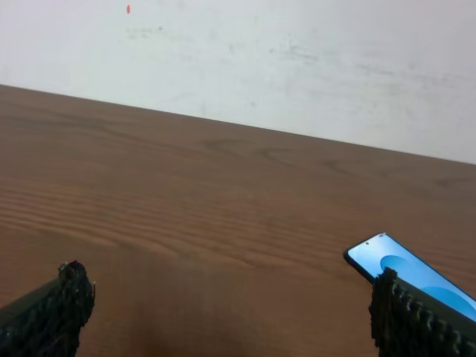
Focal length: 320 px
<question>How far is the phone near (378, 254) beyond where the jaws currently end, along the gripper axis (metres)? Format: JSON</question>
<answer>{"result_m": 0.213}</answer>
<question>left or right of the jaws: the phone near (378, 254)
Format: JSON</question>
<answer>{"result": "right"}</answer>
